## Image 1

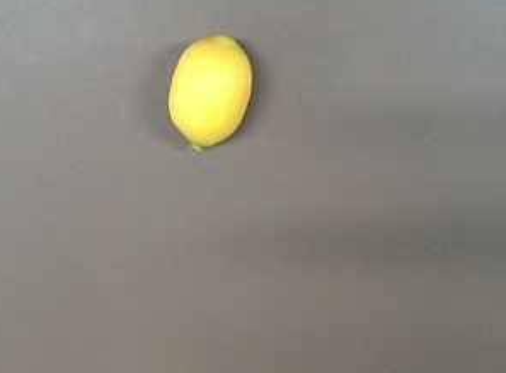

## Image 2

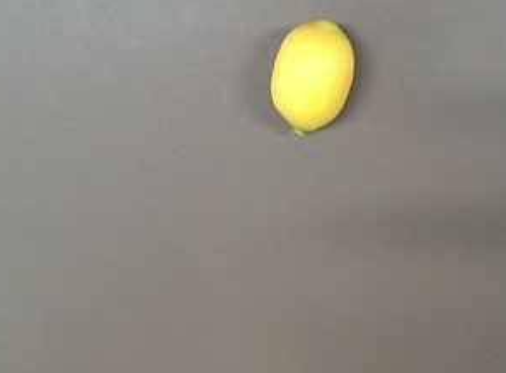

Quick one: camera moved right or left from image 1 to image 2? Left.
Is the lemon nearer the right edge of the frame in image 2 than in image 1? Yes.
